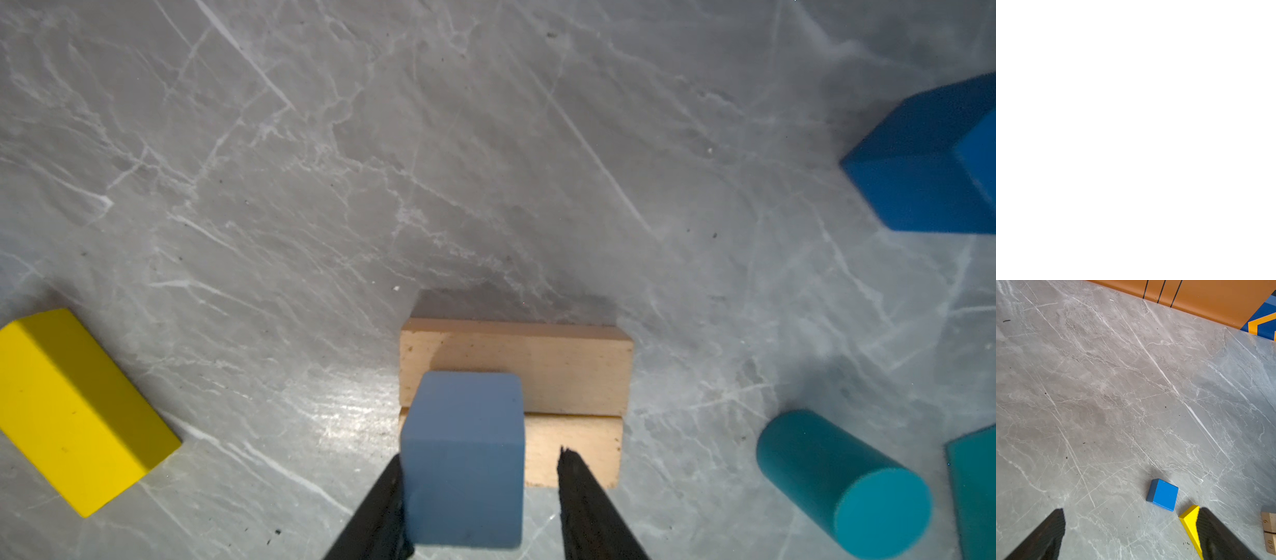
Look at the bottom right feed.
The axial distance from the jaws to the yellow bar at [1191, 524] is 8.1 centimeters.
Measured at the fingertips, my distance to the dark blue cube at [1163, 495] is 13.4 centimeters.
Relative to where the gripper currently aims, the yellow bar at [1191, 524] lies 8.3 centimeters to the right and 12.8 centimeters down.
